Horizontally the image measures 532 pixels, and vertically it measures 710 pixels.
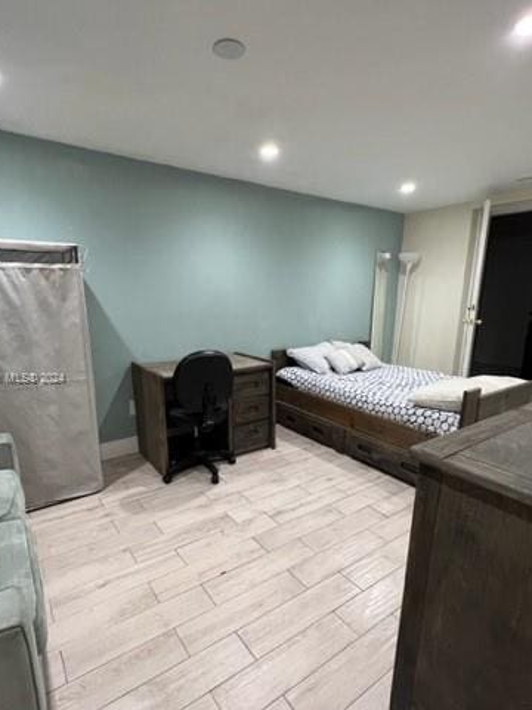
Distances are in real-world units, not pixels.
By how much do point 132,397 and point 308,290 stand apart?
220 cm

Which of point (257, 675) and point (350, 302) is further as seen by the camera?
point (350, 302)

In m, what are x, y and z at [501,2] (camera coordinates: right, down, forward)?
(0.81, -1.22, 1.43)

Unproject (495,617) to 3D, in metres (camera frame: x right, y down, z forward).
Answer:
(0.51, 0.58, 0.82)

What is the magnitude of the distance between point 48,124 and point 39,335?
1.29 m

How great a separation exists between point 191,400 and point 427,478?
1828mm

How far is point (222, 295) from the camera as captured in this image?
11.6 feet

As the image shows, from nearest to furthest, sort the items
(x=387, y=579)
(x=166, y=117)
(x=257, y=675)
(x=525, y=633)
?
(x=525, y=633) → (x=257, y=675) → (x=387, y=579) → (x=166, y=117)

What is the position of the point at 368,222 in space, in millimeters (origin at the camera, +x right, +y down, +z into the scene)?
(1199, -1538, 4609)

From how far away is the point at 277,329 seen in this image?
4.03 metres

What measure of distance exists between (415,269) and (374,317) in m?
0.77

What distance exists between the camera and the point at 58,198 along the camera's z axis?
263 centimetres

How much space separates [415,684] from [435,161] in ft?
10.8

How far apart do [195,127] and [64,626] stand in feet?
8.99

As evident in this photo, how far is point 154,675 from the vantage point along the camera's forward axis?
1.31 metres

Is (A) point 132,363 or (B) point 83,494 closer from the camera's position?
(B) point 83,494

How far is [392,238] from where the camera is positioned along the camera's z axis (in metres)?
4.89

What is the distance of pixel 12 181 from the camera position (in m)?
2.45

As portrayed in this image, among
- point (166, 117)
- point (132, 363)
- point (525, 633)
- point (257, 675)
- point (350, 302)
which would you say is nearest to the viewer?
point (525, 633)

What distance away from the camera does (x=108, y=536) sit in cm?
207

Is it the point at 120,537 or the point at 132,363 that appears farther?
the point at 132,363

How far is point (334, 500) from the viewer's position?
251 centimetres

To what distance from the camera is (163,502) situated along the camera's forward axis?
2.44 meters
